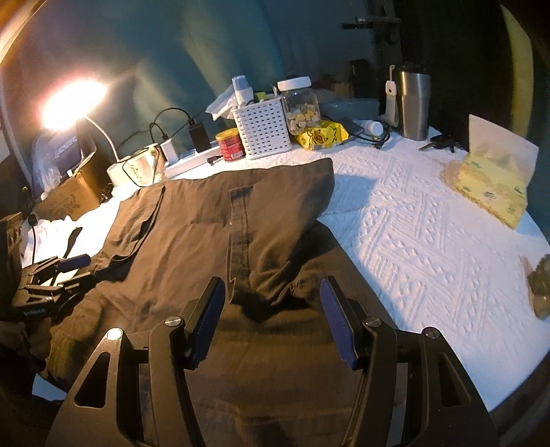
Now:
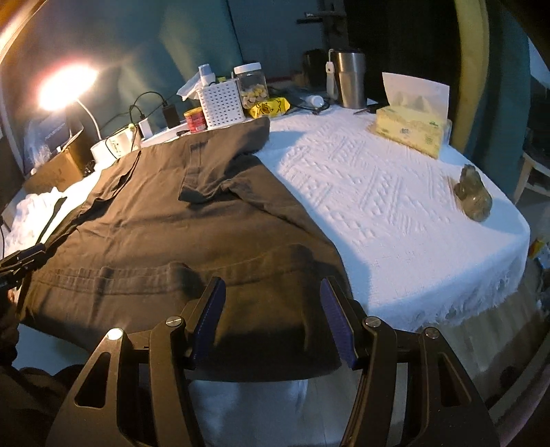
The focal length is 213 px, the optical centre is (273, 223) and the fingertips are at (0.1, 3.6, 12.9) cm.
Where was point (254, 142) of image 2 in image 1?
[322, 204]
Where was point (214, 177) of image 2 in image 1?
[274, 262]
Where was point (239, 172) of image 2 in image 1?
[307, 256]
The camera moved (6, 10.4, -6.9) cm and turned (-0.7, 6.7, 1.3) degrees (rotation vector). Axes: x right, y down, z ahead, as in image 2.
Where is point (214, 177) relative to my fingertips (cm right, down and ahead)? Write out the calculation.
In image 1: (274, 262)
Lens distortion: small
Without the rotation = (274, 262) rotated by (0.7, -6.7, -1.3) degrees = (250, 260)
Parallax in y = 260 - 177 = 83 px
Pixels from centre = 260 - 223 = 37 px
Depth = (focal length × move down - pixels from centre × move ahead) / parallax = (213 × 10.4 - 37 × (-6.9)) / 83 = (2215.2 - (-255.3)) / 83 = 2470.5 / 83 = 29.8 cm
Right of the camera ≈ -8.7 cm
Down from the camera ≈ -6.7 cm
Offset = (right, down, depth) - fingertips = (-8.7, -6.7, 29.8) - (0.1, 3.6, 12.9) = (-8.8, -10.3, 16.9) cm
Between the fingers? no
